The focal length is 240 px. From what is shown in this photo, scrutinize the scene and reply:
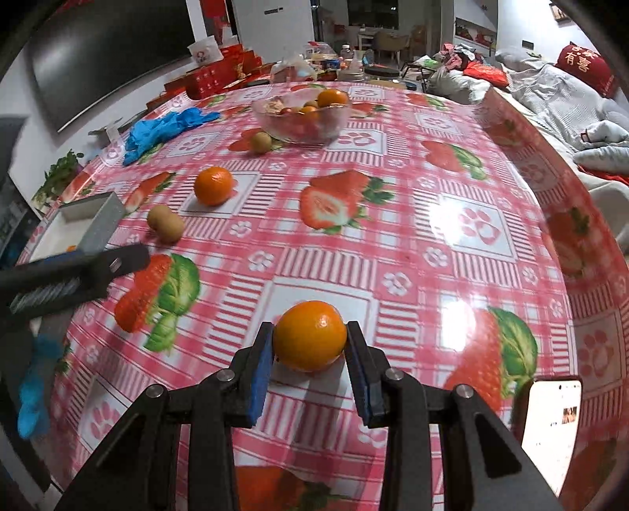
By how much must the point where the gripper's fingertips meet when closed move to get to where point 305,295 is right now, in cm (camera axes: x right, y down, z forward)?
(-0.3, -2.0, 2.5)

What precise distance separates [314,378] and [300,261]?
0.081 meters

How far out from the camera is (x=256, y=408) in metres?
0.068

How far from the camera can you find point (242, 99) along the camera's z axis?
17.03 inches

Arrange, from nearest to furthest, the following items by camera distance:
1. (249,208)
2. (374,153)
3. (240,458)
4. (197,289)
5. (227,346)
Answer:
(240,458) < (227,346) < (197,289) < (249,208) < (374,153)

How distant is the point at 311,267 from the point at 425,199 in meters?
0.125

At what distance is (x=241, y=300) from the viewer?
156 millimetres

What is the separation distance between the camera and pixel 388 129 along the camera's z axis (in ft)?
0.927

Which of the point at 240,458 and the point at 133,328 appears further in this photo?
the point at 133,328

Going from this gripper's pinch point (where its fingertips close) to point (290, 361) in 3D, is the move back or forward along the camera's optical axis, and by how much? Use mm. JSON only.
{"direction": "back", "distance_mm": 27}

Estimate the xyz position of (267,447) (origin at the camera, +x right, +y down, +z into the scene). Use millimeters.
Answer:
(-22, 96, 103)

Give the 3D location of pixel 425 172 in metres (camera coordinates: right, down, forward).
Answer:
(0.124, -0.102, 0.220)

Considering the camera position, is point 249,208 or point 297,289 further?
point 249,208

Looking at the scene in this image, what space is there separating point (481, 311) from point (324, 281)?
11.3cm

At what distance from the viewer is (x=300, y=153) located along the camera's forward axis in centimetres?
25.6

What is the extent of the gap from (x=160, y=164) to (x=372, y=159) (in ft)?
1.004

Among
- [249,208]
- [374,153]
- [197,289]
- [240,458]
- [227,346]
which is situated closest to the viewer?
[240,458]

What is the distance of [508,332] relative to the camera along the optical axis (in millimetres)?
120

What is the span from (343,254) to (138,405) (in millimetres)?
149

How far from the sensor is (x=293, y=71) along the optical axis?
0.565 meters

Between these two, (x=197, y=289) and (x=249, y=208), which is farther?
(x=249, y=208)

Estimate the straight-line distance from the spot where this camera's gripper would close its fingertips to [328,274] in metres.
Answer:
0.047

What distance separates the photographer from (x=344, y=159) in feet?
0.785

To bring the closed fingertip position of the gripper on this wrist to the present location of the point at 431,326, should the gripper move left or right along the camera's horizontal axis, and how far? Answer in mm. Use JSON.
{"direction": "right", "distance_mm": 75}

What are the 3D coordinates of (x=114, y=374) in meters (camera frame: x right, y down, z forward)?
(-0.149, 0.081, 0.127)

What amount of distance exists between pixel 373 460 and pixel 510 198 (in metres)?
0.281

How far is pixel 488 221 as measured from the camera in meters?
0.176
